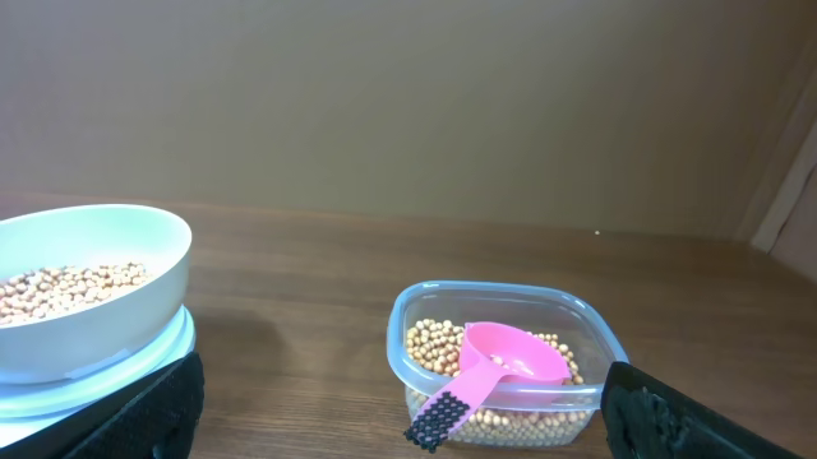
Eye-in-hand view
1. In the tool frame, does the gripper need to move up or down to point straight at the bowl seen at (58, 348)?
down
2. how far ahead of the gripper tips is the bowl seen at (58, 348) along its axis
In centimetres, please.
11.4
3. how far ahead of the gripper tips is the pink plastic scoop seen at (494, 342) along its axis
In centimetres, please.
18.3
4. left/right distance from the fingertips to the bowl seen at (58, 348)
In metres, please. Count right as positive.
-0.202
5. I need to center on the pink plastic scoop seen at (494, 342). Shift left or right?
right
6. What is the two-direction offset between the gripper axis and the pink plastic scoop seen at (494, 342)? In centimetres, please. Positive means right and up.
(6.8, -14.1)
